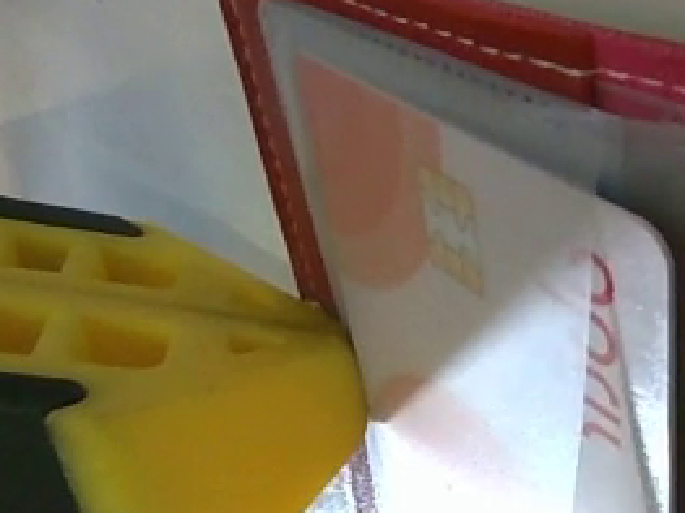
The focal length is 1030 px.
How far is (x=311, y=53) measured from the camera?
0.346ft

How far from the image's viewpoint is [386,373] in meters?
0.123

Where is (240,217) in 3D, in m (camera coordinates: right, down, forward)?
(-0.014, -0.006, 0.150)

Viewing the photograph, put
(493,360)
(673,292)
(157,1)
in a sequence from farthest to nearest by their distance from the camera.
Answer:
1. (157,1)
2. (493,360)
3. (673,292)

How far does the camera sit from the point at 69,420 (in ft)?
0.343

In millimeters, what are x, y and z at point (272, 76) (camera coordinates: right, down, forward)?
(-7, -20, 117)

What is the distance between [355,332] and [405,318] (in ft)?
0.045

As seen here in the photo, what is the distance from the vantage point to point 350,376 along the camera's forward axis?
5.06 inches

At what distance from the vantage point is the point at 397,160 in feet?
0.327

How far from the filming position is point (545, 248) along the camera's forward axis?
85 millimetres

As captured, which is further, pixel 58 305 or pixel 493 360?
pixel 58 305

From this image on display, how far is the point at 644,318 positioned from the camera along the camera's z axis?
0.077m

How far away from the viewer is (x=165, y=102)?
0.504 ft

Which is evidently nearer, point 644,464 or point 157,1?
point 644,464

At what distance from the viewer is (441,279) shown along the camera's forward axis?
102mm

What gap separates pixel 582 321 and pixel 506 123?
18mm

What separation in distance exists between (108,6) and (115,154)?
3.1 centimetres

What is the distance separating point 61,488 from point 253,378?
0.023m

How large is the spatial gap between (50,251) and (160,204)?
0.035 meters

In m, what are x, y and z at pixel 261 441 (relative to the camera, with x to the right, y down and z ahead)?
(-0.009, 0.021, 0.120)

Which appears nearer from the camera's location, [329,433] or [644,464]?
[644,464]

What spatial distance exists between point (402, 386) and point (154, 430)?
28mm

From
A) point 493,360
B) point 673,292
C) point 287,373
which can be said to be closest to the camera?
point 673,292
